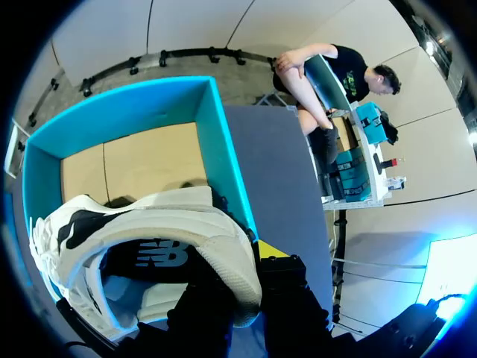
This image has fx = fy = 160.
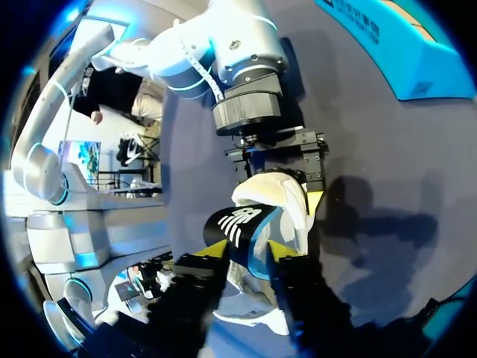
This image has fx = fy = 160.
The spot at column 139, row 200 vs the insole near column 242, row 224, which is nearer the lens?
the insole near column 242, row 224
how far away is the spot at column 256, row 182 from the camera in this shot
5.9 inches
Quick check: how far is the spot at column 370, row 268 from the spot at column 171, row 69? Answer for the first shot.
113.2 inches
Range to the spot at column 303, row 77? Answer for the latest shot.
8.6 inches
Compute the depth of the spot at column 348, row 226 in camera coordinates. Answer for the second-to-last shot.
60.2 inches
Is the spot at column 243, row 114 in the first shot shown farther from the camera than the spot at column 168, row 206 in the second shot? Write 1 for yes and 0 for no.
0
